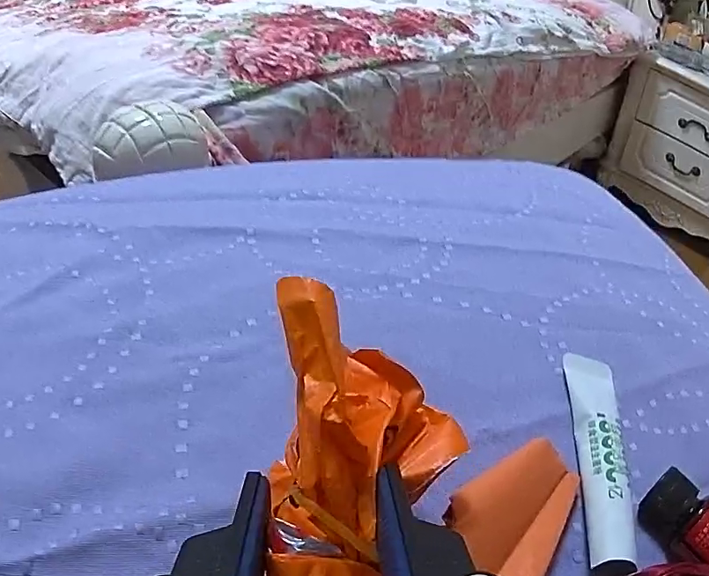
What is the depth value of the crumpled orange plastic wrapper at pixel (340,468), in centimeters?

11.0 centimeters

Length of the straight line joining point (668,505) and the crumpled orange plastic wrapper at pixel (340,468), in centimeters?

11.5 centimeters

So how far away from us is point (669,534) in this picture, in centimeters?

14.0 centimeters

